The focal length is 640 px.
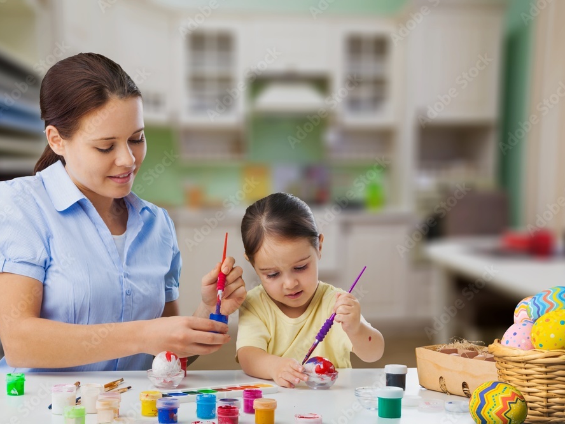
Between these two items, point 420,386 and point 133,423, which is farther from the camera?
point 420,386

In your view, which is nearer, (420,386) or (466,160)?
(420,386)

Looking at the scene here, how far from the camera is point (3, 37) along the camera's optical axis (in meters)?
3.33

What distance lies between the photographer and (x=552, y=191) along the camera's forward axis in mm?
4541

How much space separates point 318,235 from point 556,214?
3.72m

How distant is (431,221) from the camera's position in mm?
4937

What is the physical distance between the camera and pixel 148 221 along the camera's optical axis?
1.39 meters

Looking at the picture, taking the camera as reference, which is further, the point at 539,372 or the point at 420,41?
the point at 420,41

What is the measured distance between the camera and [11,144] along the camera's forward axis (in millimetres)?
2971

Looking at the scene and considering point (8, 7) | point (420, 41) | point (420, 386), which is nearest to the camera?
point (420, 386)

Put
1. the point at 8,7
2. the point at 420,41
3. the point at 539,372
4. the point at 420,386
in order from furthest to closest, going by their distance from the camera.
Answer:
the point at 420,41, the point at 8,7, the point at 420,386, the point at 539,372

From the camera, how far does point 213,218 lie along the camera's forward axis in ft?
15.3

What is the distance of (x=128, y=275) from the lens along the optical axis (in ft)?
4.21

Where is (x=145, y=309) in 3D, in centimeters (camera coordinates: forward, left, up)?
(131, 28, -20)

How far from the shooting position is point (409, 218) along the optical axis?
193 inches

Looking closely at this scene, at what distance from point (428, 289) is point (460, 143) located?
1336 mm

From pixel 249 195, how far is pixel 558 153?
2365 mm

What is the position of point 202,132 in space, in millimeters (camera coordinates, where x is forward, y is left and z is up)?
(5271, 663, 658)

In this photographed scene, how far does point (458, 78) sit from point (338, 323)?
4104 mm

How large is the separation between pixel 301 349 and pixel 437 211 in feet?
12.7

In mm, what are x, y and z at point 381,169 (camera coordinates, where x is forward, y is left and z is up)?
(5409, -836, 363)

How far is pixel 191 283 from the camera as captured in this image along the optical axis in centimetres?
456

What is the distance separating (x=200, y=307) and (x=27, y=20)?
259 centimetres
